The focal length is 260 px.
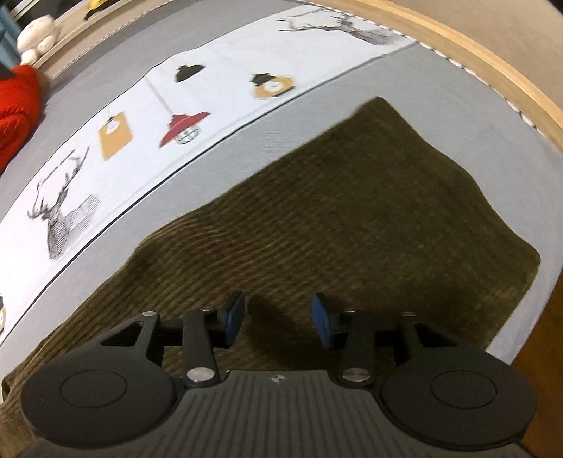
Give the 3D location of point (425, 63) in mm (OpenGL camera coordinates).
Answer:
(242, 285, -314)

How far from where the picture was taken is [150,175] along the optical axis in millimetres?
296

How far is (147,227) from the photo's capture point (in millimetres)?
264

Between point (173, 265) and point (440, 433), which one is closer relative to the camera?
point (440, 433)

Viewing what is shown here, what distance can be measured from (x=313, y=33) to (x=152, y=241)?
46.6 cm

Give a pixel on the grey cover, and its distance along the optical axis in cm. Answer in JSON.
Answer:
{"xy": [439, 102], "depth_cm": 27.5}

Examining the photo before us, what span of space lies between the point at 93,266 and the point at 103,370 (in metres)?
0.270

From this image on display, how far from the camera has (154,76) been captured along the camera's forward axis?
0.416 m

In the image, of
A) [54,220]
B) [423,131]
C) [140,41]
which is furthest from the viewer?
[140,41]

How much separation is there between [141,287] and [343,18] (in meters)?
0.603

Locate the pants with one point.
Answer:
(352,218)

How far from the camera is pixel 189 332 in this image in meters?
0.080

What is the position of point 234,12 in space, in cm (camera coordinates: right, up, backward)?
(-12.0, 60.9, -51.5)

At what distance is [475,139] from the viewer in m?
0.244

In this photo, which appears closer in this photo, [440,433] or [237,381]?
[440,433]

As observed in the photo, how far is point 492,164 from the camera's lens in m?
0.227

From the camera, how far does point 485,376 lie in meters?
0.046

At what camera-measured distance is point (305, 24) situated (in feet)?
1.346

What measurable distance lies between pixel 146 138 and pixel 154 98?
108 mm
